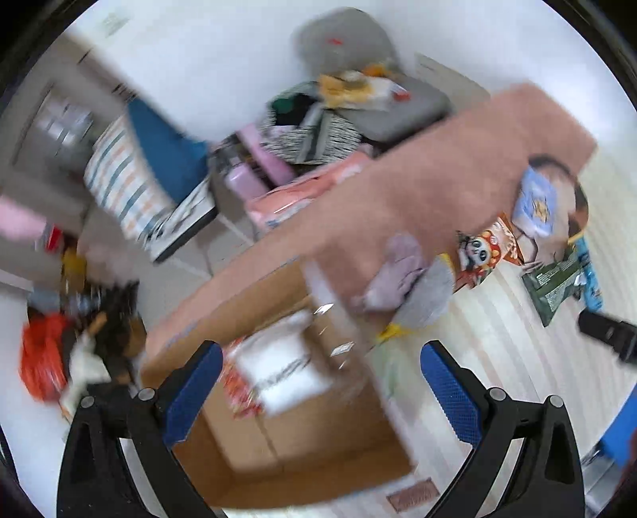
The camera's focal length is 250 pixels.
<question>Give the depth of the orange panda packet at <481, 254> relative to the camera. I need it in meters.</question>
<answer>0.274 meters</answer>
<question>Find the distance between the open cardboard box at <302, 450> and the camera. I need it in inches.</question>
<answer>11.5 inches</answer>
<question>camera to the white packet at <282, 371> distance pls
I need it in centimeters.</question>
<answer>27.1 centimeters</answer>
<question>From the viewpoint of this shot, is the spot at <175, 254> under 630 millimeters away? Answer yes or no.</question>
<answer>no</answer>
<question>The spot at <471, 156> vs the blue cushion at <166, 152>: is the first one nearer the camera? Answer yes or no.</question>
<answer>yes</answer>
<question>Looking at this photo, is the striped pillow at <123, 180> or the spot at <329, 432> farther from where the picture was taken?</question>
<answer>the striped pillow at <123, 180></answer>
